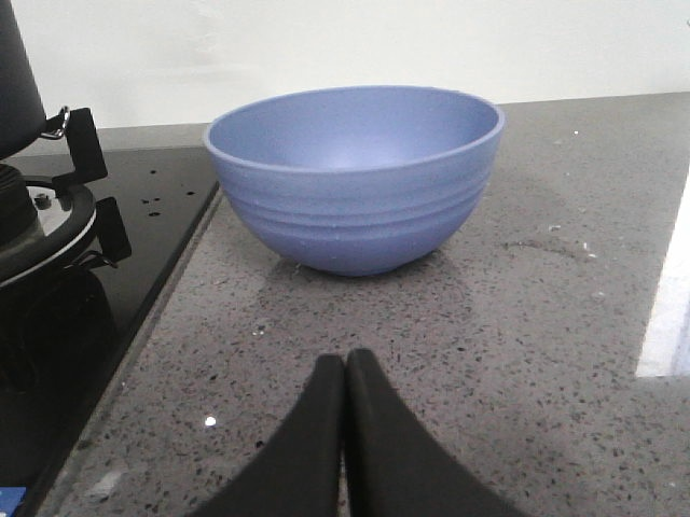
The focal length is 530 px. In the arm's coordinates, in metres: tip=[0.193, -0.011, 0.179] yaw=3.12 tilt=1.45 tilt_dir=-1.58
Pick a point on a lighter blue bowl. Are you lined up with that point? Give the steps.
Lighter blue bowl: at (350, 180)
Spot straight below the gripper: below the image
Error right in the image ≈ 0.003 m
Error up in the image ≈ 0.107 m
Image right, in the arm's axes = (cos(yaw), sin(yaw)) = (cos(3.12), sin(3.12)) = (-1.000, 0.022)
Image up, in the arm's axes = (-sin(yaw), cos(yaw)) = (-0.022, -1.000)
Move = error right * image right + error up * image up = 0.003 * (-1.000, 0.022) + 0.107 * (-0.022, -1.000) = (-0.005, -0.107) m
Goal = tip + move = (0.193, -0.011) + (-0.005, -0.107) = (0.188, -0.118) m
Length of the move = sqrt((-0.005)^2 + (-0.107)^2) = 0.107 m
Lined up (within 0.02 m)? 0.107 >= 0.02, so no
